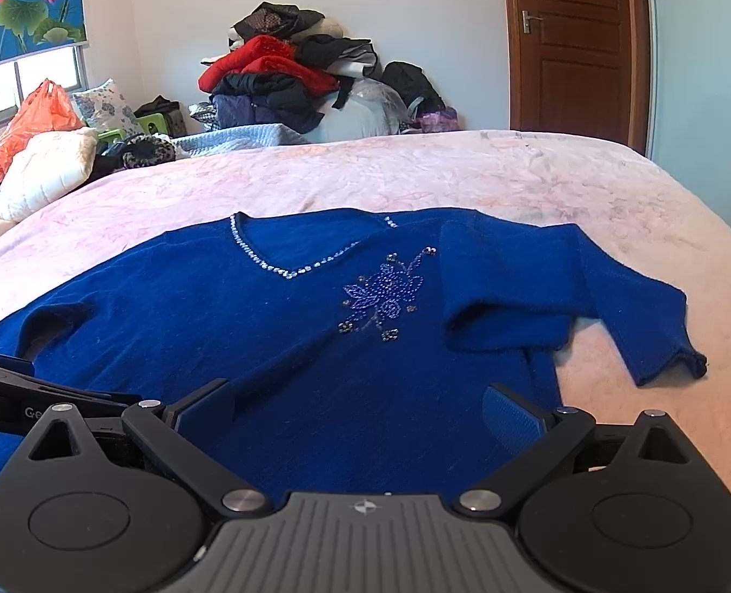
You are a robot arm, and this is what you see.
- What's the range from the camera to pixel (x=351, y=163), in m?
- 0.501 meters
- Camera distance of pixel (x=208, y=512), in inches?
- 2.2 inches
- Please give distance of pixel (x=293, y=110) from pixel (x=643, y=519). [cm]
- 184.3 centimeters
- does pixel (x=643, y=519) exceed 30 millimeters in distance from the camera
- yes
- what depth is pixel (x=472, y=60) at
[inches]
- 75.8 inches
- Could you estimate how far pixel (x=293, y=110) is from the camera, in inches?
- 64.3 inches
